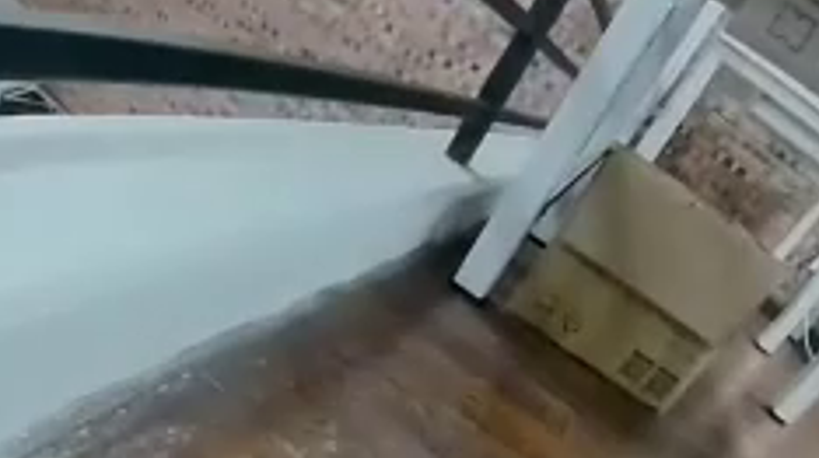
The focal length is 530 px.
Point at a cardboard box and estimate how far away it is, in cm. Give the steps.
Pixel: (645, 277)
Edge pixels: (562, 224), (725, 339)
Span in pixels = √((725 − 562)² + (339 − 224)²) = 199 px
Physical span ≈ 28.3 cm
Depth = focal length × physical span ÷ span in pixels = 530 × 28.3 ÷ 199 = 75.4 cm
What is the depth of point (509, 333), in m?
0.77
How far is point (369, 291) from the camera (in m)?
0.66
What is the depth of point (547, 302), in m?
0.79
